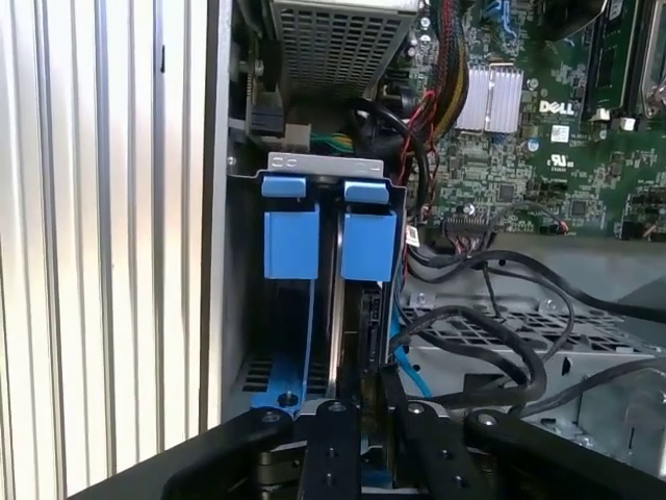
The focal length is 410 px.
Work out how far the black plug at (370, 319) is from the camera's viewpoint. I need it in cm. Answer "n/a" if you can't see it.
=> ~17.2cm.
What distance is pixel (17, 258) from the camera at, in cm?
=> ~29.5cm.
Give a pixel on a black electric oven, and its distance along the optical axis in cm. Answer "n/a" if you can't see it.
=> n/a
